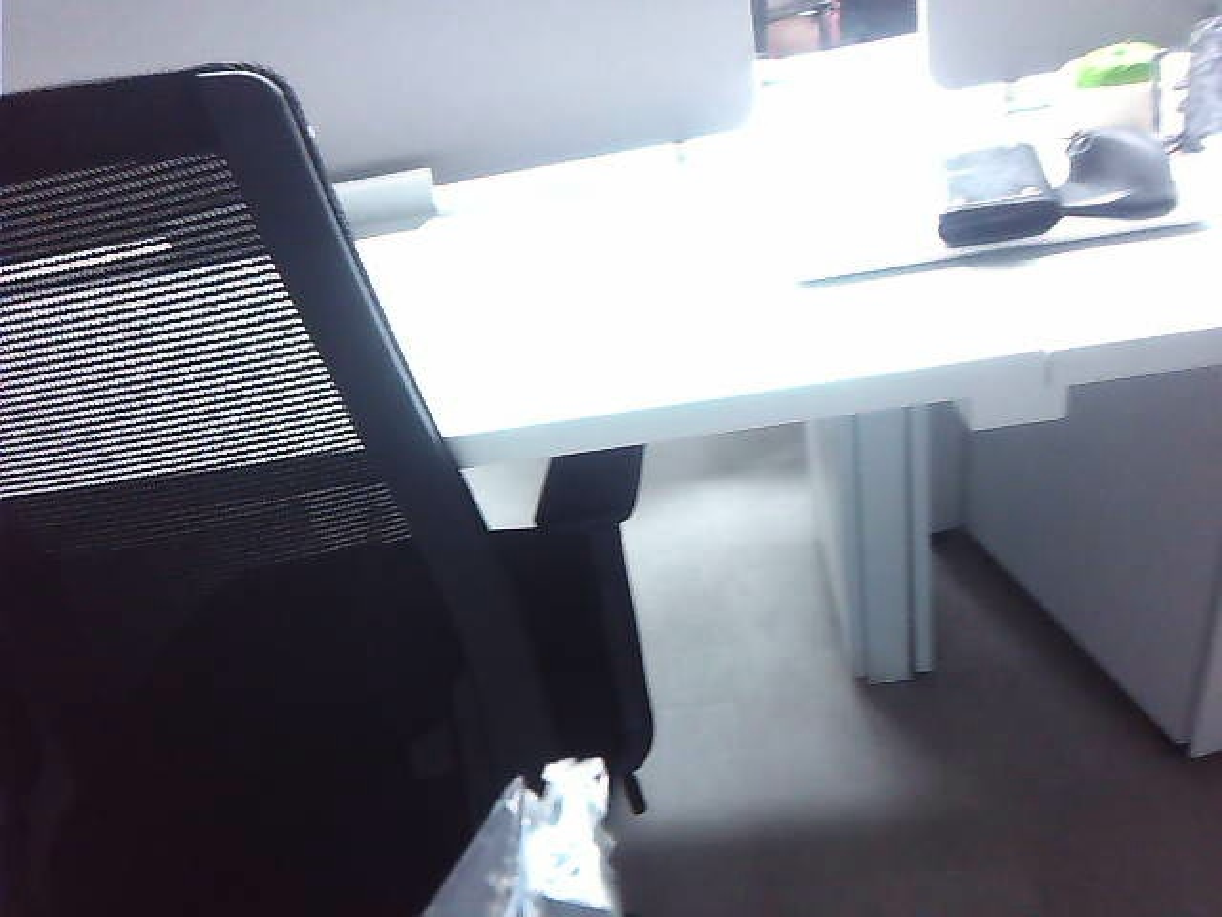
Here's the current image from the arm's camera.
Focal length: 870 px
Operator: How wide is the mouse where the fingers would close on it, in cm? Return JSON.
Robot: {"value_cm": 7.0}
Operator: Give me the depth of the armrest. (Unit: cm) Return JSON.
Robot: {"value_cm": 70.8}
Operator: I want to know how far the seat at x=281, y=677 is from the camera. (Unit: cm) Return JSON.
Robot: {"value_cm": 59.9}
